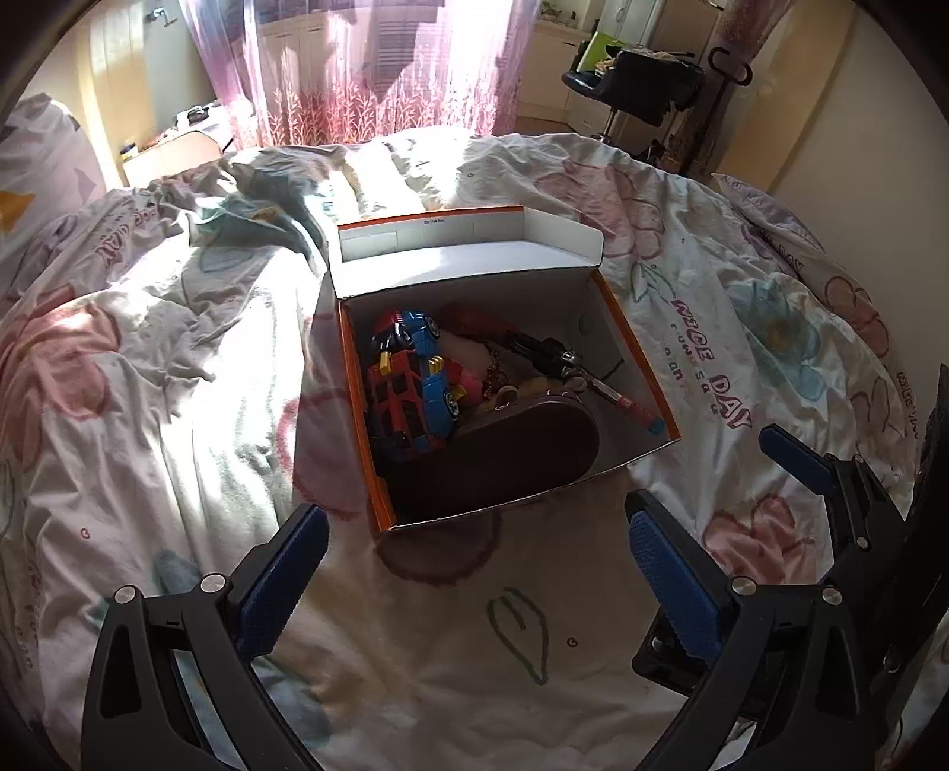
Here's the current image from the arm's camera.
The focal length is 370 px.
**Question:** In terms of width, is the red-and-blue toy car smaller than 30 millimeters?
A: Yes B: No
**Answer:** B

**Question:** To get the orange-and-white cardboard box at <525, 266> to the red-and-blue toy car, which way does it have to go in the frame: down or up?
A: down B: up
**Answer:** A

